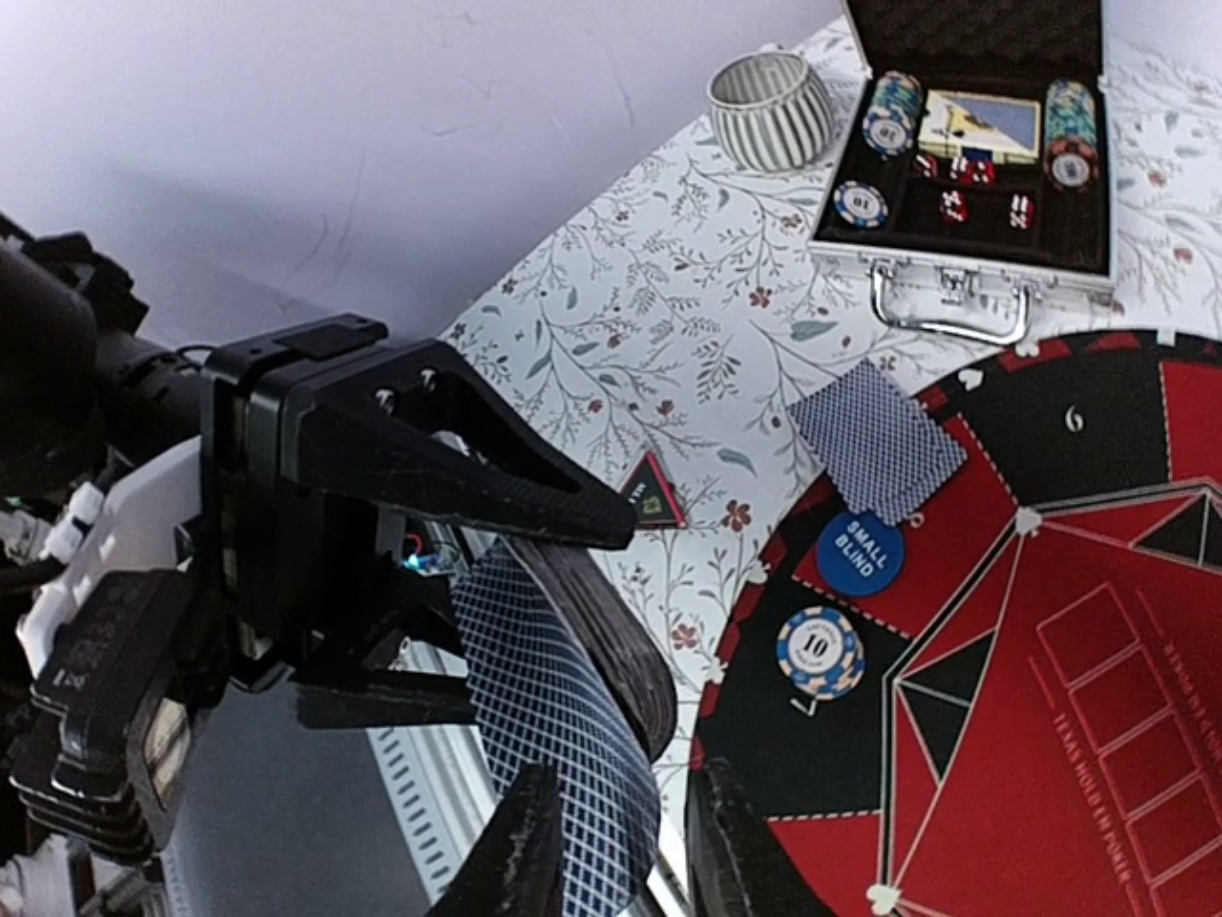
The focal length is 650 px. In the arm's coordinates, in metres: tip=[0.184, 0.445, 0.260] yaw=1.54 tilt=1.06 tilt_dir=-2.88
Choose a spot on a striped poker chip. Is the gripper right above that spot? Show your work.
Striped poker chip: at (860, 201)
Going straight down, the gripper lands at: (855, 784)
Offset right in the image: about 0.084 m
Offset up in the image: about 0.360 m
Image right, in the arm's axes = (cos(yaw), sin(yaw)) = (cos(1.54), sin(1.54)) = (0.031, 1.000)
Image up, in the arm's axes = (-sin(yaw), cos(yaw)) = (-1.000, 0.031)
Move = offset right * image right + offset up * image up = 0.084 * (0.031, 1.000) + 0.360 * (-1.000, 0.031) = (-0.357, 0.095) m
Goal = tip + move = (0.184, 0.445) + (-0.357, 0.095) = (-0.173, 0.540) m
Length of the move = sqrt((-0.357)^2 + 0.095^2) = 0.369 m
Lined up (within 0.02 m)? 0.369 >= 0.02, so no
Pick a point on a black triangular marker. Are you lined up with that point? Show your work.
Black triangular marker: at (659, 491)
Going straight down, the gripper lands at: (855, 784)
Offset right in the image: about -0.096 m
Offset up in the image: about 0.190 m
Image right, in the arm's axes = (cos(yaw), sin(yaw)) = (cos(1.54), sin(1.54)) = (0.031, 1.000)
Image up, in the arm's axes = (-sin(yaw), cos(yaw)) = (-1.000, 0.031)
Move = offset right * image right + offset up * image up = -0.096 * (0.031, 1.000) + 0.190 * (-1.000, 0.031) = (-0.193, -0.090) m
Goal = tip + move = (0.184, 0.445) + (-0.193, -0.090) = (-0.009, 0.355) m
Length of the move = sqrt((-0.193)^2 + (-0.090)^2) = 0.213 m
Lined up (within 0.02 m)? 0.213 >= 0.02, so no
